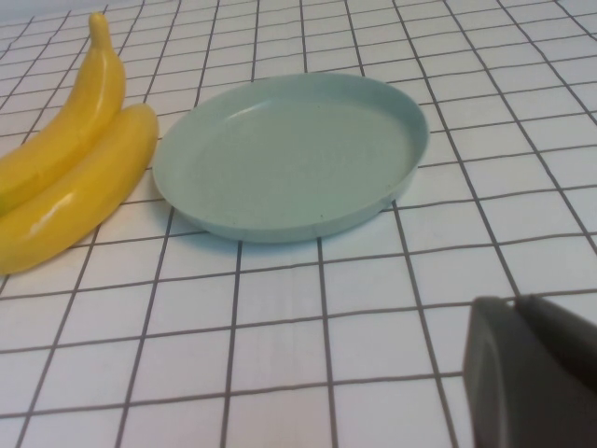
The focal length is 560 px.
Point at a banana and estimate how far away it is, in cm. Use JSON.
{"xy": [47, 224], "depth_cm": 33.7}
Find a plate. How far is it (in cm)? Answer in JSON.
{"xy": [295, 158], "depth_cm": 40.0}
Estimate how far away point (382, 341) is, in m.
0.276
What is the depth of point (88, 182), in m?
0.356
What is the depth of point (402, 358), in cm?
26.7
